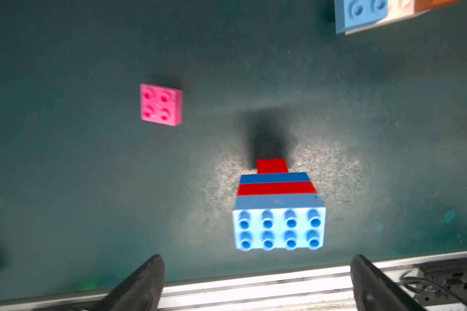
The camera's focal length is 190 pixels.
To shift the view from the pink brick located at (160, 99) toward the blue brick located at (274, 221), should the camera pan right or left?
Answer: right
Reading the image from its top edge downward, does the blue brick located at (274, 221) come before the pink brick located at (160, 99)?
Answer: no
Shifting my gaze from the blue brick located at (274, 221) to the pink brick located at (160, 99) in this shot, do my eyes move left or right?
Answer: left
